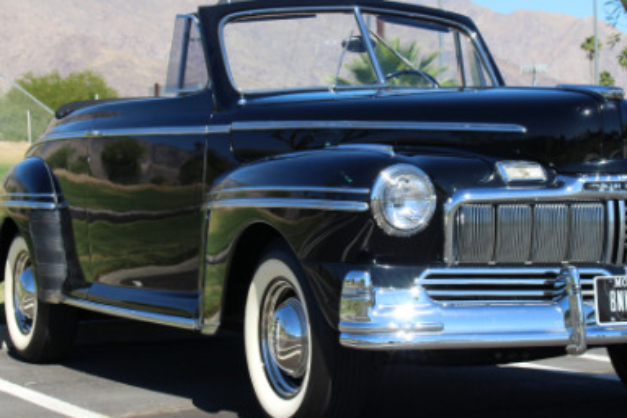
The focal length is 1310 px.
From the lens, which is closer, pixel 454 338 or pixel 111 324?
pixel 454 338

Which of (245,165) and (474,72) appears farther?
(474,72)

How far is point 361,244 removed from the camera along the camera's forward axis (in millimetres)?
5060

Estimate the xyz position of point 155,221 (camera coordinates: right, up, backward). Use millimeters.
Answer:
(-803, -62, -6731)

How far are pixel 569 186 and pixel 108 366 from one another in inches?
143

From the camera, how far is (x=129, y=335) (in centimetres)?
882

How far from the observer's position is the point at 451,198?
5121 millimetres

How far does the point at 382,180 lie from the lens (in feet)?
16.6

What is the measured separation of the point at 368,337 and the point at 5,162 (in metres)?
32.5

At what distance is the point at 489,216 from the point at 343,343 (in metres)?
0.76

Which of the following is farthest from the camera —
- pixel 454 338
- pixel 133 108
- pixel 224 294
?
pixel 133 108

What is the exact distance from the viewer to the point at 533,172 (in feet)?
17.4

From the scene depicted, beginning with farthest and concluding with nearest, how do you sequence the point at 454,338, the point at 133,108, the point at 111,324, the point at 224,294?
the point at 111,324
the point at 133,108
the point at 224,294
the point at 454,338

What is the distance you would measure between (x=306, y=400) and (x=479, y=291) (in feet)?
2.89

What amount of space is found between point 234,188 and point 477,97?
3.80 feet

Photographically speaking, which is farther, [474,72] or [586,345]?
[474,72]

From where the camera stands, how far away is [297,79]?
267 inches

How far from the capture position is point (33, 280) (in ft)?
26.4

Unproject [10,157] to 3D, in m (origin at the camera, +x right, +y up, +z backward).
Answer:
(-8.48, 1.45, -37.13)

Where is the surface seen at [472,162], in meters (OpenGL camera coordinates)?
(0.65, 0.19, -5.32)

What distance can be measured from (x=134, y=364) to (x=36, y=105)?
32519mm

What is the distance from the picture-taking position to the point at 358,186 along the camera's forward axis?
509cm

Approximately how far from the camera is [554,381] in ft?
23.1
